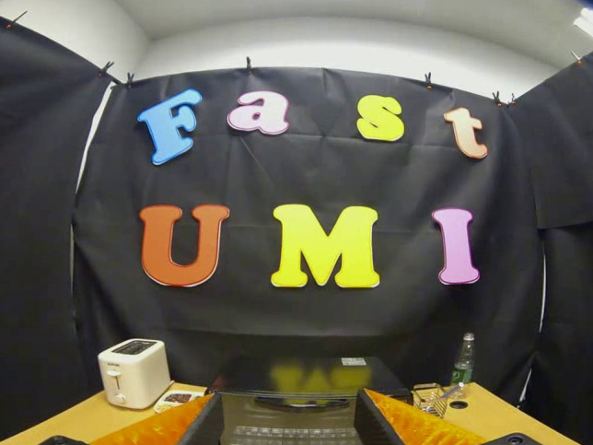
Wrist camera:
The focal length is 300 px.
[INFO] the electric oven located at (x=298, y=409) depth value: 13 in
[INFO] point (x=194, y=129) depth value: 37 in
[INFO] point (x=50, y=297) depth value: 25 in
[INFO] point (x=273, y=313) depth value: 31 in
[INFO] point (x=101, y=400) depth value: 18 in
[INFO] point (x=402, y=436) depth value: 3 in
